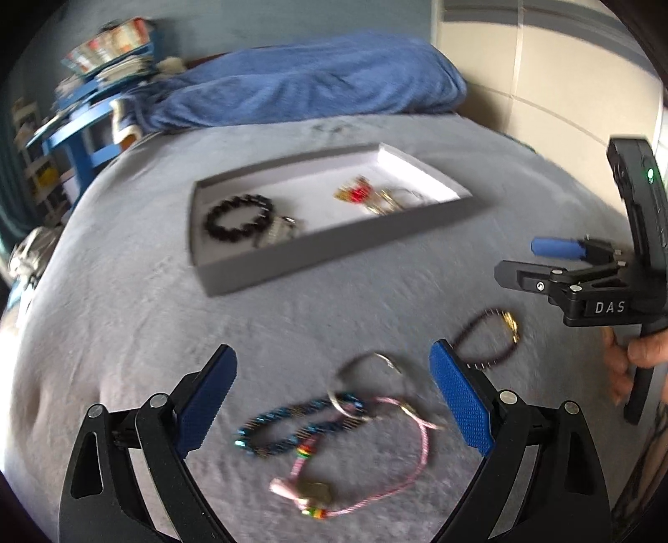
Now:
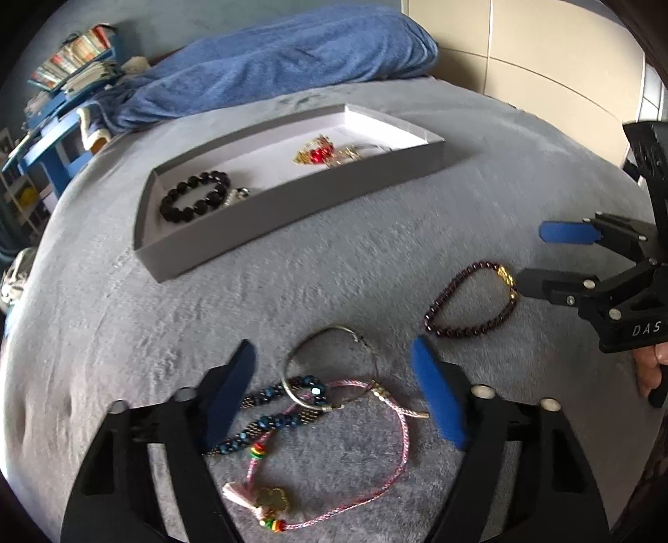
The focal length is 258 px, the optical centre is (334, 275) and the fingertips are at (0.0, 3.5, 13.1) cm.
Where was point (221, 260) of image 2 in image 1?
[270, 285]
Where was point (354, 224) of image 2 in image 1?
[390, 267]
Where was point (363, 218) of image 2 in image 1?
[397, 262]
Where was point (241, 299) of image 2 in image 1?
[291, 323]
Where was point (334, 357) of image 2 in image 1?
[371, 379]
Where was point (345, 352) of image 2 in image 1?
[380, 375]
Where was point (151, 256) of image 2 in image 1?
[208, 274]
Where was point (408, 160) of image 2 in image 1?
[439, 212]
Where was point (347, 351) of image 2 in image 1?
[382, 375]
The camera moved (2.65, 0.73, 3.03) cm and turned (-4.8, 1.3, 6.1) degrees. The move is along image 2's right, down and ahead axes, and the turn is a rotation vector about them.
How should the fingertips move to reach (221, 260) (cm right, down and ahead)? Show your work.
In image 1: (270, 285)
Lens distortion: too large to triangulate
Estimated depth ~ 17.8 cm
Right of the camera ~ -8.4 cm
Down from the camera ~ -1.1 cm
From the fingertips = (right, down, depth) - fingertips = (-8.4, -1.1, 17.8) - (0.0, 3.5, 13.1) = (-8.4, -4.6, 4.7) cm
Between the fingers? no
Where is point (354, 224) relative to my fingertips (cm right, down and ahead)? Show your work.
In image 1: (390, 267)
Lens distortion: small
With the camera's turn undone = (390, 267) rotated by (4.8, -1.3, -6.1) degrees = (382, 240)
Parallax in x = 382 - 354 = 28 px
Pixels from centre = 382 - 334 = 48 px
Depth = (focal length * move right - pixels from centre * move ahead) / parallax = (258 * 2.65 - 48 * 3.03) / 28 = (683.7 - 145.44) / 28 = 538.26 / 28 = 19.2 cm
Right of the camera = (x - centre x) * depth / focal length = (354 - 334) * 19.2 / 258 = 1.5 cm
Down from the camera = (y - centre y) * depth / focal length = (224 - 275) * 19.2 / 258 = -3.8 cm
From the fingertips = (right, down, depth) - fingertips = (1.5, -3.8, 19.2) - (0.0, 3.5, 13.1) = (1.5, -7.3, 6.1) cm
Between the fingers? no
